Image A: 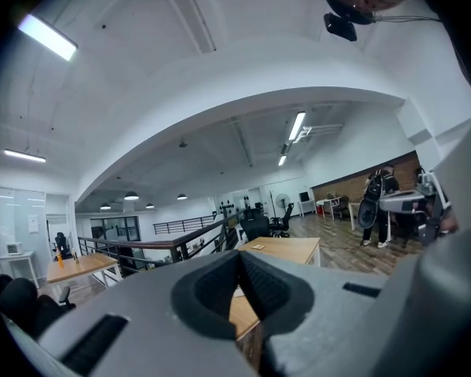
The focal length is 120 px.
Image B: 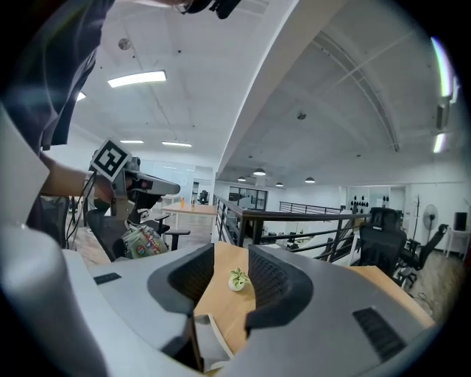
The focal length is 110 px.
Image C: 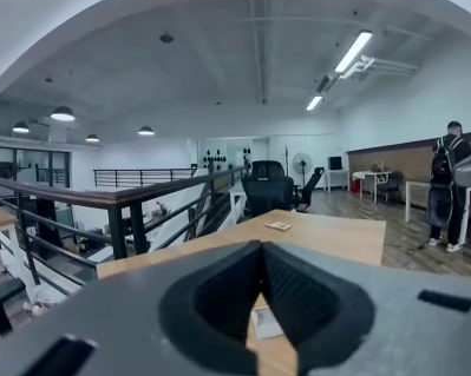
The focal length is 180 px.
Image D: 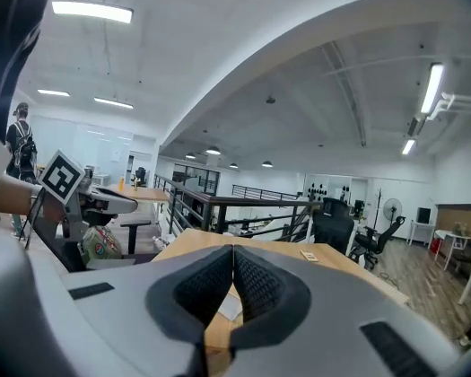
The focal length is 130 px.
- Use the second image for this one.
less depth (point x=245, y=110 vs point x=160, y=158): Point x=245, y=110
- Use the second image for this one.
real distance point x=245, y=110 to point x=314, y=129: 3.1 m
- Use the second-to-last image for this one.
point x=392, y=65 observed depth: 1.9 m
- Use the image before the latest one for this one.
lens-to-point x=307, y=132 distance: 5.1 m
